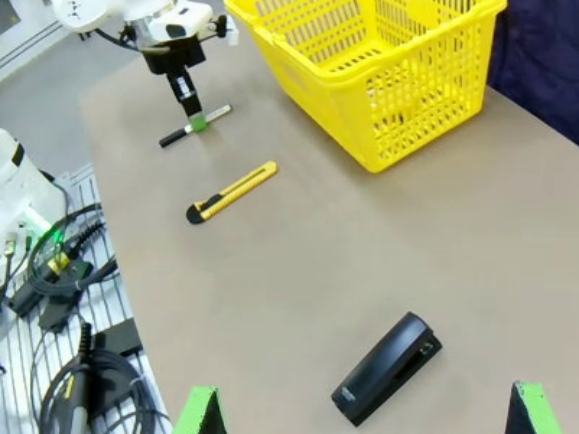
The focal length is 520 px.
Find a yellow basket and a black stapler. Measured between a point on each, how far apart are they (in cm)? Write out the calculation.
Yellow basket: at (373, 33), depth ~ 85.5 cm
Black stapler: at (410, 343), depth ~ 47.4 cm
Difference in the image plane ~ 44.4 cm
Depth difference = 85.5 - 47.4 = 38.1 cm
Straight-line distance = sqrt(difference in the image plane**2 + depth difference**2) = sqrt(44.4**2 + 38.1**2) = 58.5 cm
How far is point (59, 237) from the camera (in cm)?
95.2
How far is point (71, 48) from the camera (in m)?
3.48
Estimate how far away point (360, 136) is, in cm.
61.6
